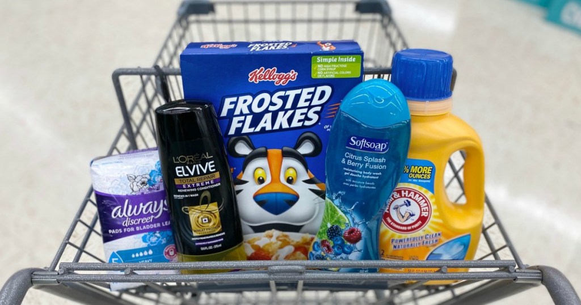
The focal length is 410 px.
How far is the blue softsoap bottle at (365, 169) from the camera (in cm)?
42.9
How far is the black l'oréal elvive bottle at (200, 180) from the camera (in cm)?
45.3
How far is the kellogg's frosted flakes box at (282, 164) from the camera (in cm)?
47.3
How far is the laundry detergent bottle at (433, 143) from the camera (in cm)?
46.8
